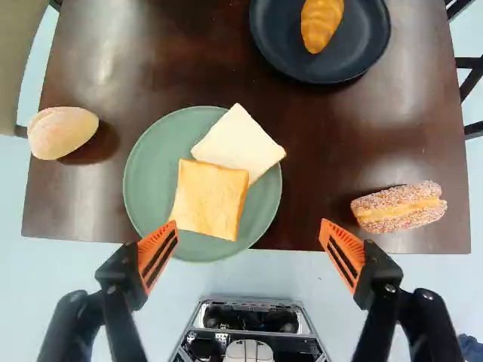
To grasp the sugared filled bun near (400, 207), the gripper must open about 6.1cm.
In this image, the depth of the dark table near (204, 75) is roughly 32.5cm.
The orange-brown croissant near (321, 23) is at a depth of 28.3cm.
